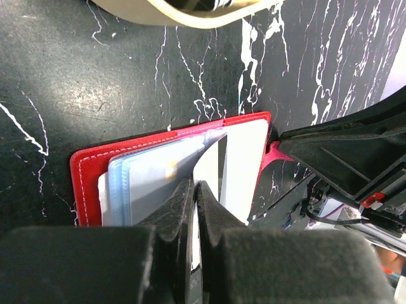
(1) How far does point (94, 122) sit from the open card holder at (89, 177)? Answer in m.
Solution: It's about 0.026 metres.
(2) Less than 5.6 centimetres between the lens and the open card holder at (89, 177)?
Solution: No
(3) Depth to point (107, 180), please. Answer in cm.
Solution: It's 12.1 centimetres away.
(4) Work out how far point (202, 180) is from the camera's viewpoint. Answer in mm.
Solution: Estimated at 156 millimetres.
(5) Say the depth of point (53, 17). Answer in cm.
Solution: I'd say 8.5 centimetres.
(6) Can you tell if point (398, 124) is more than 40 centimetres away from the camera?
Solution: No
